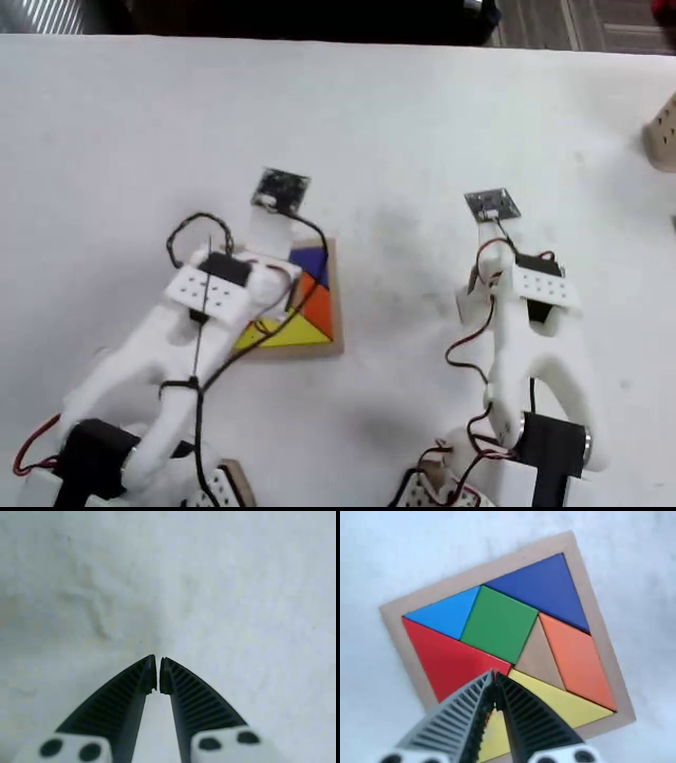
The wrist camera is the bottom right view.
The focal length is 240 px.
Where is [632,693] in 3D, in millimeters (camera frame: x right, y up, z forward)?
(78, -34, 149)

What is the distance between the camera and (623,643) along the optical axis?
145 millimetres

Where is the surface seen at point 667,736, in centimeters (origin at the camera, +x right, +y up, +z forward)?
(10.3, -6.3, 15.2)

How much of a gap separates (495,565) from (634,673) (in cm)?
10.6

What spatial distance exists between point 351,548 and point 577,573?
13.0cm

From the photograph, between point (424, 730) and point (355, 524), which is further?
point (355, 524)

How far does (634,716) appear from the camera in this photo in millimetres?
146

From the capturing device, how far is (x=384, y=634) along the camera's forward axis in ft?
0.470

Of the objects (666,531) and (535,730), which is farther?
(666,531)

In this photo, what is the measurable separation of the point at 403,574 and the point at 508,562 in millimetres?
63

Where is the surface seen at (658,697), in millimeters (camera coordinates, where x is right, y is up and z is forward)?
(94, -37, 149)

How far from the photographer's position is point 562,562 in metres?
0.133

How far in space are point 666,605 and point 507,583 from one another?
97 millimetres

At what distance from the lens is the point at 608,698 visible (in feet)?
0.468

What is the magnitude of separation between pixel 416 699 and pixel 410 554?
88 mm

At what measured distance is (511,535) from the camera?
0.454 ft

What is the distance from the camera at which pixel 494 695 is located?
123 millimetres

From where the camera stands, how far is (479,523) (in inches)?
5.41

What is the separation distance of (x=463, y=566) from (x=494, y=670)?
64mm

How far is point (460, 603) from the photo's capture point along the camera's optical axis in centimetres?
13.4
